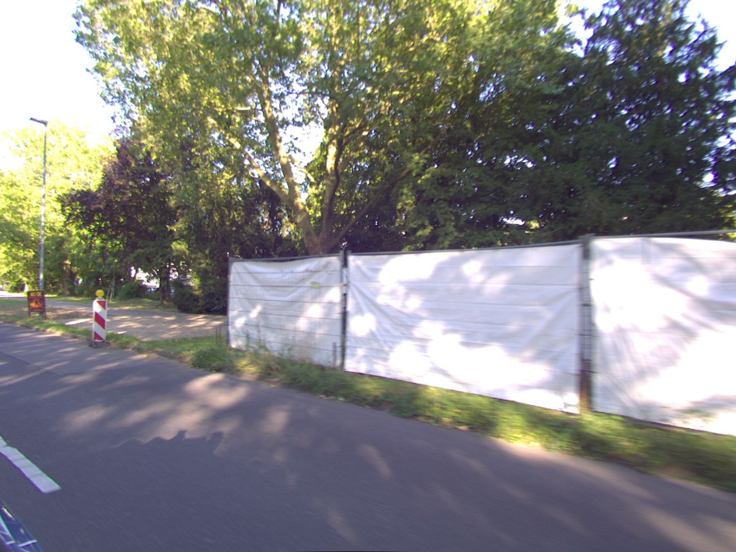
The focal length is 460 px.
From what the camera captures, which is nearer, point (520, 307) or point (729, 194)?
point (520, 307)

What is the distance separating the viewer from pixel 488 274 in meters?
5.64

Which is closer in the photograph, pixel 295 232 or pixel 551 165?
pixel 551 165

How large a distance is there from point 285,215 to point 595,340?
79.0ft

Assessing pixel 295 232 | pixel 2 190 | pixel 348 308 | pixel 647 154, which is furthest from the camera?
pixel 2 190

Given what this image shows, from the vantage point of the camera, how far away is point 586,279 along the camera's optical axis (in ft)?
16.0

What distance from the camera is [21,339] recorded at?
423 inches

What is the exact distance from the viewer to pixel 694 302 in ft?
14.1

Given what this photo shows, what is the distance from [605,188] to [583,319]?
25.7ft

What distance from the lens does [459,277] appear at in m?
5.92

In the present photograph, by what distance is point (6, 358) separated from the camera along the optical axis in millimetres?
8014

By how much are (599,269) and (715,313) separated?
1.01m

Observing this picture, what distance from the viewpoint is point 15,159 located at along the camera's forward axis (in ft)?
171

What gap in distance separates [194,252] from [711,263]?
26472mm

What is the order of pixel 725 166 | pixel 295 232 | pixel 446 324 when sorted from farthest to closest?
pixel 295 232 > pixel 725 166 > pixel 446 324

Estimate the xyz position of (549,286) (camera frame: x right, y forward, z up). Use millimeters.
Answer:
(1998, 5126, -116)

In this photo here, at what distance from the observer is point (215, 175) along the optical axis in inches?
993

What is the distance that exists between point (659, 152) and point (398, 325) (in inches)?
403

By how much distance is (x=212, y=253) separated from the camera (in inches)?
953

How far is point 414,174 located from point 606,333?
1183 cm

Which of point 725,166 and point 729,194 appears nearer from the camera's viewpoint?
point 729,194

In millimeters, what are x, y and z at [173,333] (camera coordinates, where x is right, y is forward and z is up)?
(-4842, 11273, -1394)

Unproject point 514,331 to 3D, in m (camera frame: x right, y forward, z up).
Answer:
(1.69, 5.36, -0.62)
